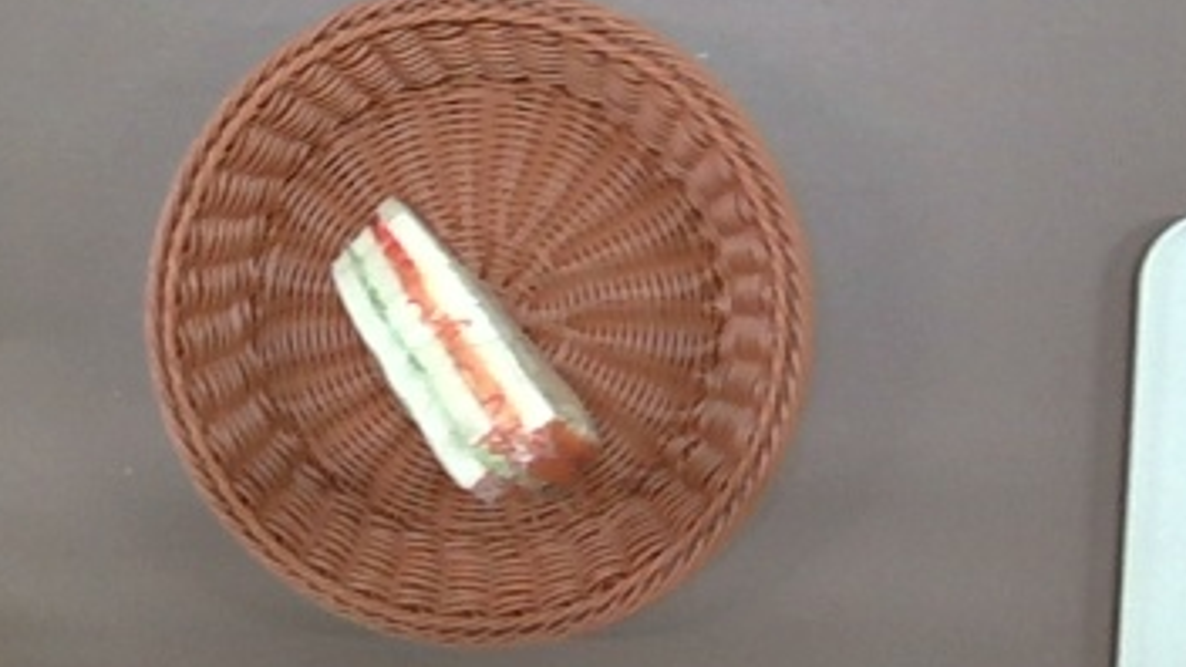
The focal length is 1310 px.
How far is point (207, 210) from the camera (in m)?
0.578
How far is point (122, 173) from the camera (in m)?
0.623
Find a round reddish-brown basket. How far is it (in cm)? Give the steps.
Position in the image: (557, 143)
Edges: (149, 314), (810, 314)
Apparent span = 810 - 149 = 661 px
Physical span ≈ 29.1 cm
Depth = focal length × physical span / apparent span = 1310 × 29.1 / 661 = 57.7 cm
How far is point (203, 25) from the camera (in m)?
0.613
